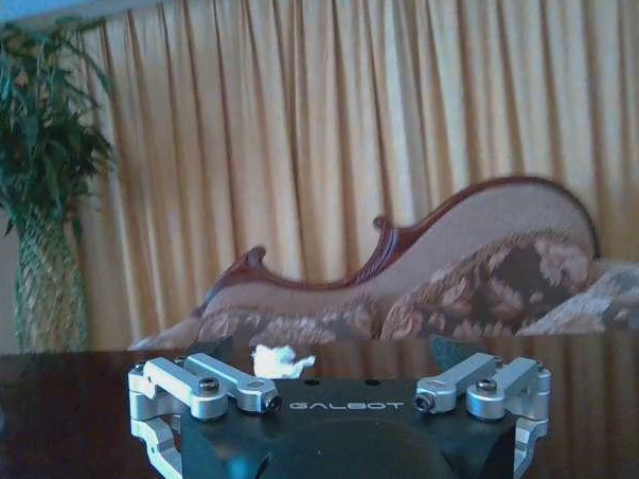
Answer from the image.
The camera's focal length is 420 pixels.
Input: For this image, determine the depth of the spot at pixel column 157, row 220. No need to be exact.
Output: 2.5 meters
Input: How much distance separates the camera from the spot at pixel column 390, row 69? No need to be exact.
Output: 2.2 meters
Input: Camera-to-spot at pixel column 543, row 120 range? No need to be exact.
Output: 2.1 meters
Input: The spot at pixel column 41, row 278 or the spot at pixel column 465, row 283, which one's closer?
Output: the spot at pixel column 465, row 283
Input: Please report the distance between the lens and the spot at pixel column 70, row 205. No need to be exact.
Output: 2.0 meters
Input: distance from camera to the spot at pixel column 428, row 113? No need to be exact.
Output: 2.2 meters
